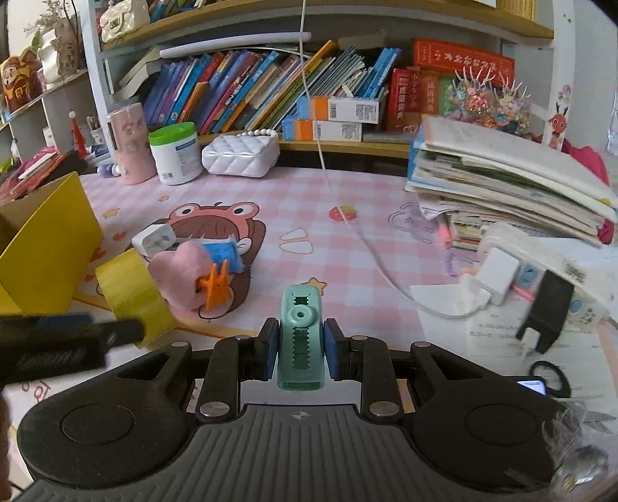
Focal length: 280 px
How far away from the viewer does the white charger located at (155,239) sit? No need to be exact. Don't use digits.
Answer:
Thirty-one centimetres.
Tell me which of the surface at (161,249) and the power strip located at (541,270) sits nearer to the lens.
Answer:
The power strip located at (541,270).
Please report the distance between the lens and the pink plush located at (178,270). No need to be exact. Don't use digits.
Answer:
Twenty-four centimetres.
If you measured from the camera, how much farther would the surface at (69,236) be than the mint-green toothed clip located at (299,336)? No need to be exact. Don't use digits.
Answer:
Sixteen centimetres.
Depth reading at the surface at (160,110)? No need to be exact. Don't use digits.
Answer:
Fifty-eight centimetres.
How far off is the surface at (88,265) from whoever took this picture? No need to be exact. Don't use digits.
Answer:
Thirty-three centimetres.
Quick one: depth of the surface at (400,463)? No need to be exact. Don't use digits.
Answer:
Four centimetres.
